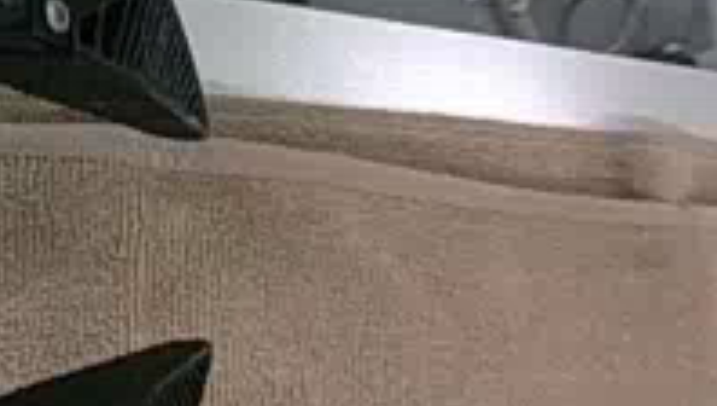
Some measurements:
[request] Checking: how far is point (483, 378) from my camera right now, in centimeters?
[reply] ~26.3 cm.
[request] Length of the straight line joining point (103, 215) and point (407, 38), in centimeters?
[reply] ~12.0 cm.
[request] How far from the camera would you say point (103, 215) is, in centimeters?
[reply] ~23.8 cm.
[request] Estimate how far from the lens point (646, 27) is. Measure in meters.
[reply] ~1.362 m.
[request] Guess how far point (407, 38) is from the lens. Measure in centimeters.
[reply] ~28.6 cm.
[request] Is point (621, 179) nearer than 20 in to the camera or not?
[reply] Yes.
